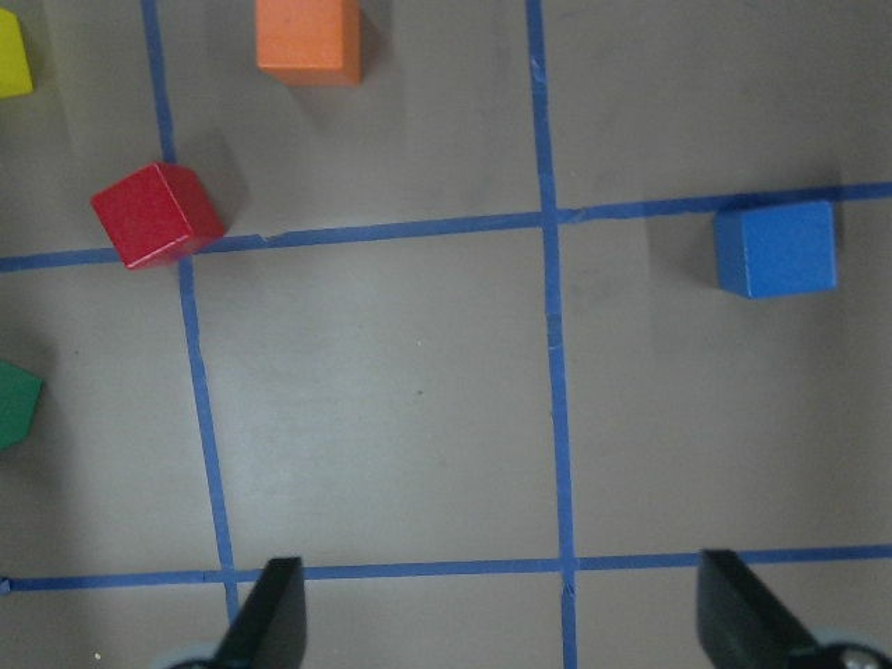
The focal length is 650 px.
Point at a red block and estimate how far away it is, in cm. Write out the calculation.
Pixel: (156, 215)
Opposite edges: (111, 241), (204, 190)
Apparent span = sqrt((204 - 111)^2 + (241 - 190)^2) = 106 px
Actual span: about 6.6 cm
Depth = focal length * actual span / apparent span = 650 * 6.6 / 106 = 40.5 cm
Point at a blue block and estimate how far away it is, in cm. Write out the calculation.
Pixel: (775, 251)
Opposite edges: (771, 206), (781, 295)
Apparent span = sqrt((781 - 771)^2 + (295 - 206)^2) = 90 px
Actual span: about 5.0 cm
Depth = focal length * actual span / apparent span = 650 * 5.0 / 90 = 36.1 cm
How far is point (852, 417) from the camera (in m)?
0.427
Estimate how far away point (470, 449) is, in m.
0.449
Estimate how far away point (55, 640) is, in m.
0.497
